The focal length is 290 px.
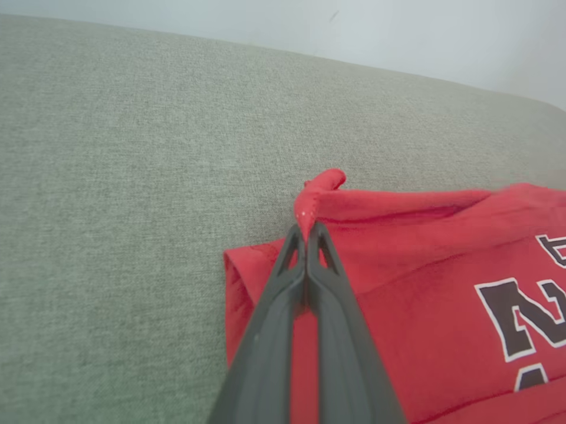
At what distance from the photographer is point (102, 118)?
176 mm

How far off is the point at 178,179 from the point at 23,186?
70mm

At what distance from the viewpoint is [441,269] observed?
16.9cm

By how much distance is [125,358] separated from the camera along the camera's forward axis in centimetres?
11.1

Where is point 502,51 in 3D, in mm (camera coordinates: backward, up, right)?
(-526, 319, 431)

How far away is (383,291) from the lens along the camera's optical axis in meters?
0.15

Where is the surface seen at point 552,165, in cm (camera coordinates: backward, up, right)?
(-30.8, 5.6, 32.0)

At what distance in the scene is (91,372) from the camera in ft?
0.35

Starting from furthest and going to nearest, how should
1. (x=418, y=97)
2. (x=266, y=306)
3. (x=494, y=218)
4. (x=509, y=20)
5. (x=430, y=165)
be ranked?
(x=509, y=20), (x=418, y=97), (x=430, y=165), (x=494, y=218), (x=266, y=306)

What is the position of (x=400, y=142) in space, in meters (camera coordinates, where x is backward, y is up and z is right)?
(-0.242, 0.060, 0.102)

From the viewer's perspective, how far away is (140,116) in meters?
0.18

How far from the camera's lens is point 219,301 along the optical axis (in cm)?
12.9

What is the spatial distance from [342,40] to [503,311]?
460mm

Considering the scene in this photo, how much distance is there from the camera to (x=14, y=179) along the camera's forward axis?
0.14 metres

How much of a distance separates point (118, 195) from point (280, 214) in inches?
3.28

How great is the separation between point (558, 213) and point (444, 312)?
166 millimetres

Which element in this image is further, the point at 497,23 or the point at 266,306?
the point at 497,23

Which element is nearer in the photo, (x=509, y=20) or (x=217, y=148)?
(x=217, y=148)

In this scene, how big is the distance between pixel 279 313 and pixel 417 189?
17.6 centimetres

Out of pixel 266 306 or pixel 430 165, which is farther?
pixel 430 165

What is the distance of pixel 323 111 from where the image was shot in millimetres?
241

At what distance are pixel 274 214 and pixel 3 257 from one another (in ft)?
0.40

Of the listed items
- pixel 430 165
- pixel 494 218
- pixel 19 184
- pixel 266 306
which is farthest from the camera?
pixel 430 165
